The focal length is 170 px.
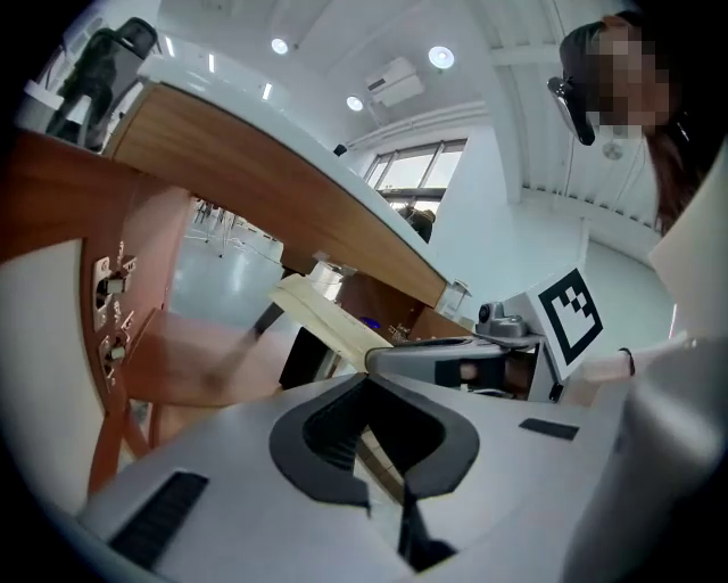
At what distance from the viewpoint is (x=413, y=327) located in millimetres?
401

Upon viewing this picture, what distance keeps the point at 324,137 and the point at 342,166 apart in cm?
699.5

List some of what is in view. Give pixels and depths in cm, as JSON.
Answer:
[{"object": "packet", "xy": [324, 319], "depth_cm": 14.9}]

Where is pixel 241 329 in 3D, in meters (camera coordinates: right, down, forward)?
(-0.296, 0.100, 0.355)

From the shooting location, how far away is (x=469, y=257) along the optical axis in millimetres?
2229

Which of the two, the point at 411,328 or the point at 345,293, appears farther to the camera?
the point at 345,293

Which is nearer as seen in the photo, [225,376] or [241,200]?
[241,200]

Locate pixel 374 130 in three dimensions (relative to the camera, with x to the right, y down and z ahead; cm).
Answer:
(33.0, -535.7, 461.4)

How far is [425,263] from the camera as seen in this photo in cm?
31.0

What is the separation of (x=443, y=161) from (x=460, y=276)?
3.013 meters

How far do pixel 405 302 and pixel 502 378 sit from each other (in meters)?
0.372

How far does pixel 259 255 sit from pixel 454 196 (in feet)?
10.384

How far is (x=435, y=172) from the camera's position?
336.9cm

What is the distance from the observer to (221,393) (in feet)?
0.626

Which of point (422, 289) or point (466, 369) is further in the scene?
point (422, 289)

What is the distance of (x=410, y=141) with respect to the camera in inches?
154.76

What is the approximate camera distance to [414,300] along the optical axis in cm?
44.7

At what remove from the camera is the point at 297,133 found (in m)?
0.116
